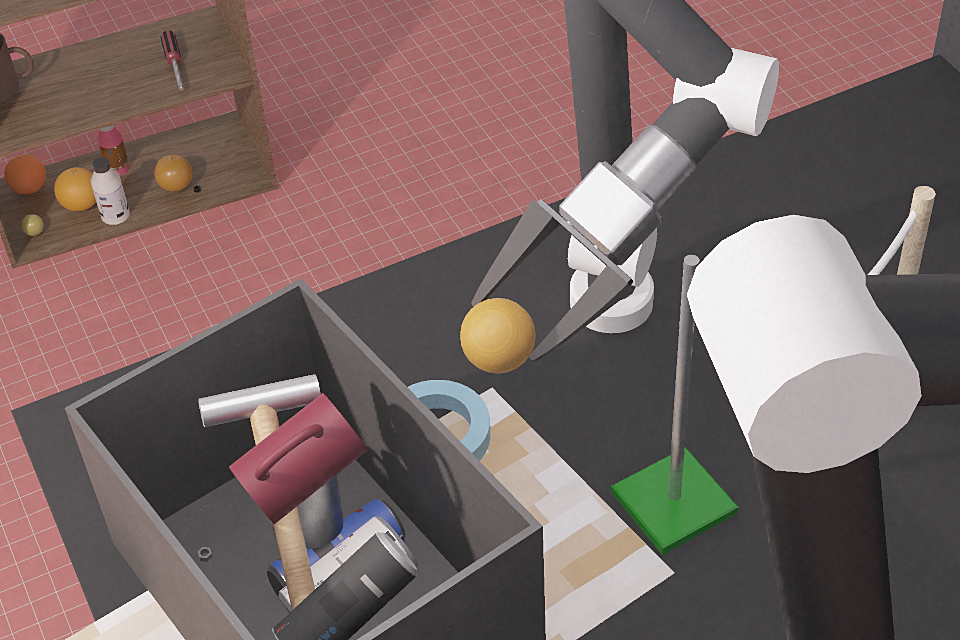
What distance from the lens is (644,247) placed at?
178.2 centimetres

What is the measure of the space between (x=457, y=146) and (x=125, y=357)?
0.771 meters

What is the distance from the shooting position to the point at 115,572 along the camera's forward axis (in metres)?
1.665

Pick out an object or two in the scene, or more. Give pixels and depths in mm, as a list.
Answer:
- hammer (263, 426): 1523 mm

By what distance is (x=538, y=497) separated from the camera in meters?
1.703

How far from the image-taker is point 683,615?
1.602 metres

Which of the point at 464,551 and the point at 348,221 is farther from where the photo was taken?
the point at 348,221

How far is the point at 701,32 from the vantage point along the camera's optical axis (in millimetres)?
1466

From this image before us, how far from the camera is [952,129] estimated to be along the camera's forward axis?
6.743 ft

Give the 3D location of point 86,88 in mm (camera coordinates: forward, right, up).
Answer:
(2947, -701, 412)

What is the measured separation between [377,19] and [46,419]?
1849mm

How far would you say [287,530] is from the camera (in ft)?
4.958

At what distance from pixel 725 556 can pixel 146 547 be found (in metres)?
0.565

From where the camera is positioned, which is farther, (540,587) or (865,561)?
(540,587)

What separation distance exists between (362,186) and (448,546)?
62.61 inches

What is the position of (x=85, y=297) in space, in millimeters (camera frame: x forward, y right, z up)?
(2969, -707, 40)

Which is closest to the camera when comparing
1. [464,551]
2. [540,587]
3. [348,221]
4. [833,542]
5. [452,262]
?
[833,542]

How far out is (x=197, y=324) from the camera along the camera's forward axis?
9.556 ft
